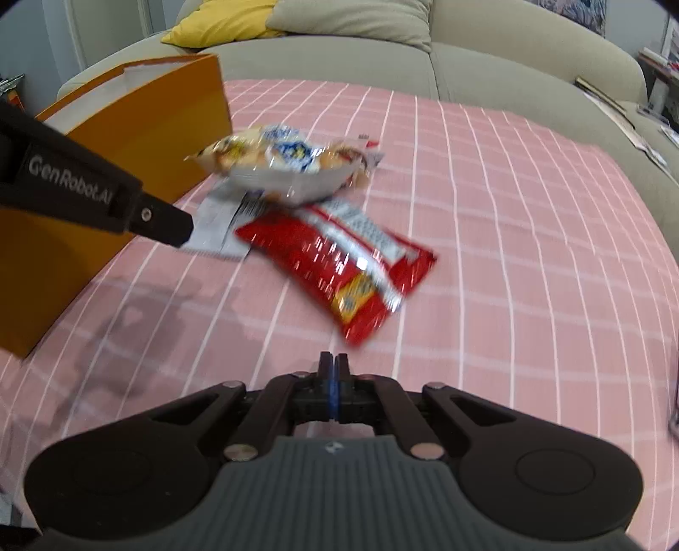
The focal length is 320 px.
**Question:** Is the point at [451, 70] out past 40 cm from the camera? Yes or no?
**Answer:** yes

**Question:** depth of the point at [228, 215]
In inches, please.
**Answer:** approx. 9.2 in

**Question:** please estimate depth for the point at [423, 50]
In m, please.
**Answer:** approx. 0.652 m

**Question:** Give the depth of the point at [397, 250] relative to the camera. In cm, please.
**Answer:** approx. 20.7 cm

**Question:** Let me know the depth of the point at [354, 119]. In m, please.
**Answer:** approx. 0.351 m

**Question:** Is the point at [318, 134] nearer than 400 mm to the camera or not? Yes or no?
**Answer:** yes

